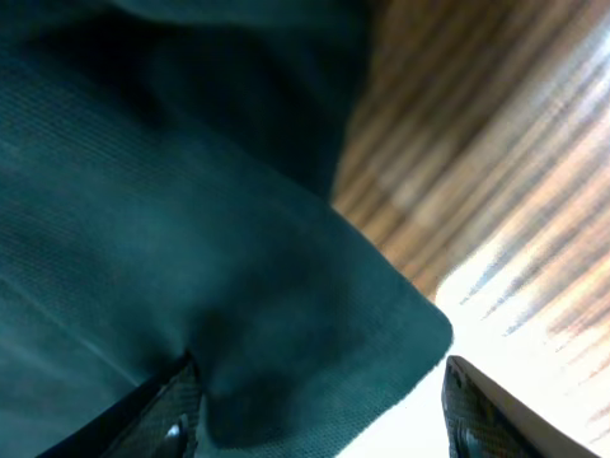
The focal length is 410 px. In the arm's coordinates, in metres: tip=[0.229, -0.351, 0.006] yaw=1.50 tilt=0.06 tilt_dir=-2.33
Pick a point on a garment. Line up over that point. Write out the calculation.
Garment: pixel (136, 241)
Where the gripper would land: (322, 342)
Error right in the picture ≈ -0.044 m
Error up in the picture ≈ 0.028 m
Picture right, in the arm's axes = (cos(yaw), sin(yaw)) = (cos(1.50), sin(1.50)) = (0.071, 0.997)
Picture up, in the arm's axes = (-sin(yaw), cos(yaw)) = (-0.997, 0.071)
Move = error right · picture right + error up · picture up = -0.044 · (0.071, 0.997) + 0.028 · (-0.997, 0.071) = (-0.031, -0.042) m
New position = tip + move = (0.229, -0.351) + (-0.031, -0.042) = (0.198, -0.393) m
Length of the move = √((-0.031)² + (-0.042)²) = 0.052 m
Lined up already (within 0.02 m)? 0.052 ≥ 0.02, so no
